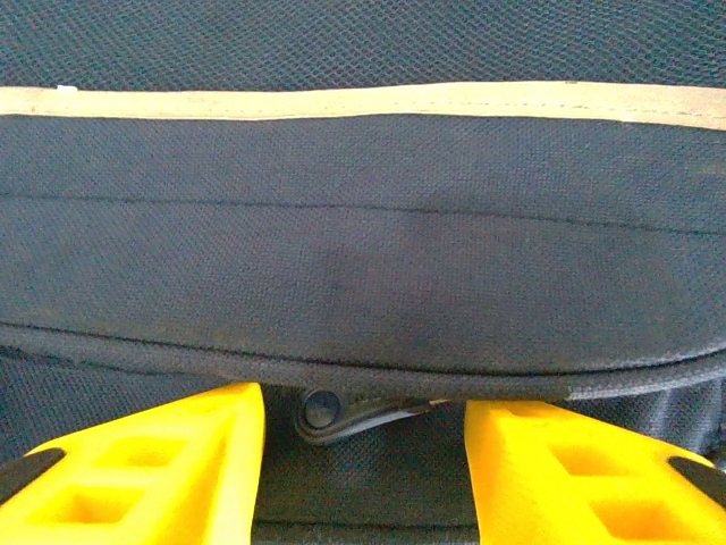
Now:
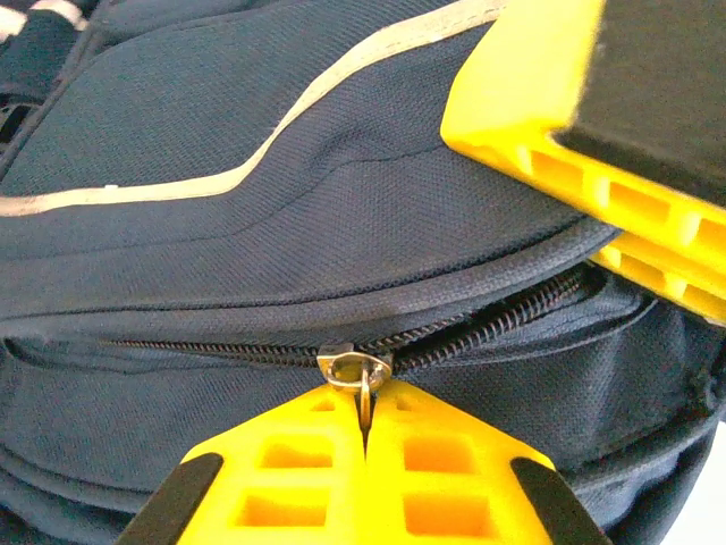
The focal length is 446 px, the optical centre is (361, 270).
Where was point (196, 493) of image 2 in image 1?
on the gripper
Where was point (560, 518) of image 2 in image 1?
on the gripper
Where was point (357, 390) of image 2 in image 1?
moved
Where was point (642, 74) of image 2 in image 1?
out of view
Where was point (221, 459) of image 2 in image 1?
on the gripper
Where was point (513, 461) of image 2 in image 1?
on the gripper
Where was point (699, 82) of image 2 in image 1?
out of view
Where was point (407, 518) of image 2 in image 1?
on the gripper
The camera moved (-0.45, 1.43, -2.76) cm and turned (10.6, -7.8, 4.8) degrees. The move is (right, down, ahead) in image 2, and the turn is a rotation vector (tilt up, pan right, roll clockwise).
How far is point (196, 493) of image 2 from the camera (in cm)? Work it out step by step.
In image 1: it moves with the camera, so can't triangulate
Depth ≈ 5.6 cm
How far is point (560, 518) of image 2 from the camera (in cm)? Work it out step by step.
In image 1: it moves with the camera, so can't triangulate
Depth ≈ 5.2 cm
